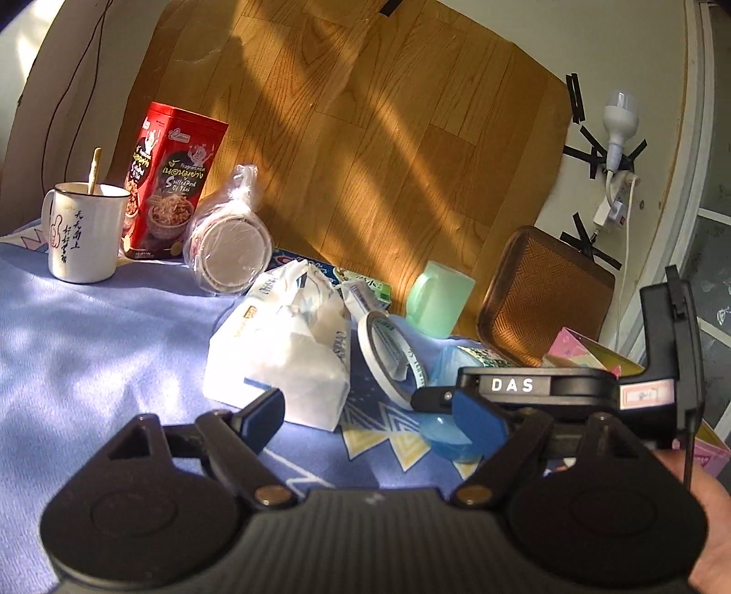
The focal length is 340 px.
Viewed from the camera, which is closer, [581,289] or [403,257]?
[403,257]

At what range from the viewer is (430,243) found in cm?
56.4

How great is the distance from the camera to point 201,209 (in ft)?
1.19

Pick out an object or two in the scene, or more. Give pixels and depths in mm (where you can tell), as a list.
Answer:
- white mug (87,229)
- white soft tissue pack (279,352): 182 mm
- red snack tin (172,183): 326 mm
- tape roll (389,357)

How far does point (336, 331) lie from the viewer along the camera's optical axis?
0.811 feet

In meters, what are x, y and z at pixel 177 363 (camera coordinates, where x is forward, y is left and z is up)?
(0.197, 0.131, -0.034)

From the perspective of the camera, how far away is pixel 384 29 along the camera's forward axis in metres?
0.40

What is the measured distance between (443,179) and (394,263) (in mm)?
165

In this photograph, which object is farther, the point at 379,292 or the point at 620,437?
the point at 379,292

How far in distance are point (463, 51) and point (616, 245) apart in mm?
547

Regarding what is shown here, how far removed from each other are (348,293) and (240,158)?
330 mm

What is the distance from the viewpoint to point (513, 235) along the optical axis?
56.9 centimetres

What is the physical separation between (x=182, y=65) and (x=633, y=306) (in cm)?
110.1

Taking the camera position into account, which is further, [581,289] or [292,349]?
[581,289]

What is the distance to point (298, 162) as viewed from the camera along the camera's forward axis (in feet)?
1.57

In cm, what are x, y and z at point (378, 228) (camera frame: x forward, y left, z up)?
(54.0, -0.5, 13.7)

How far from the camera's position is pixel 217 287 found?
337mm

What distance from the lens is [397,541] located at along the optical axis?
4.7 cm
